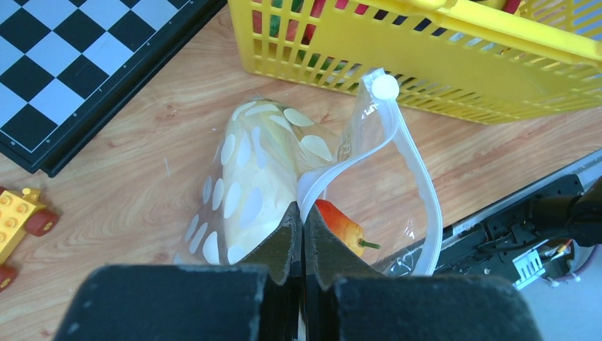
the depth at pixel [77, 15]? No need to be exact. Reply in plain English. Seen from the camera, pixel [77, 15] lies at a depth of 13 inches.
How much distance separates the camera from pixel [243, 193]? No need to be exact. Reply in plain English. Pixel [243, 193] appears at a camera distance of 10 inches.
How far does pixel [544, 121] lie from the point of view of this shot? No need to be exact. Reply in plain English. Pixel [544, 121] appears at a camera distance of 20 inches.
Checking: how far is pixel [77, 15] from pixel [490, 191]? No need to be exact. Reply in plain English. The real-world distance between pixel [77, 15] and pixel [490, 191] is approximately 23 inches.
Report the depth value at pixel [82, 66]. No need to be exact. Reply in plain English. Pixel [82, 66] has a depth from the camera of 13 inches.
